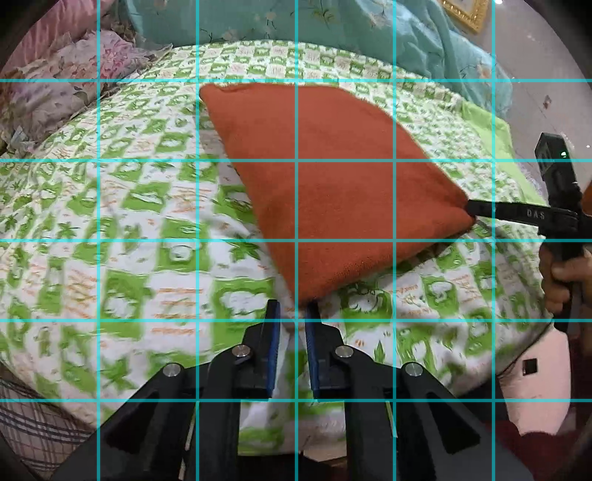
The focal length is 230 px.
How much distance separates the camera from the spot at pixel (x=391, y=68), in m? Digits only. 0.440
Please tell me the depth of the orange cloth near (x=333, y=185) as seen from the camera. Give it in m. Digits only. 0.149
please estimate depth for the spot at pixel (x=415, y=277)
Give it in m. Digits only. 0.162
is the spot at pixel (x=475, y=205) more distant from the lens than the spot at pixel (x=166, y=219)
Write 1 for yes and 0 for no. 1
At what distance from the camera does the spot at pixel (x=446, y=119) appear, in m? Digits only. 0.447
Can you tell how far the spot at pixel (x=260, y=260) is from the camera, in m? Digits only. 0.154
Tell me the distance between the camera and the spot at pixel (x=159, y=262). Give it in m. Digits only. 0.135
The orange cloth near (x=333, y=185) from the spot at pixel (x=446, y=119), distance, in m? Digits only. 0.589
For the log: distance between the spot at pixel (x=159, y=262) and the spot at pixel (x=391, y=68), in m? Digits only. 0.697
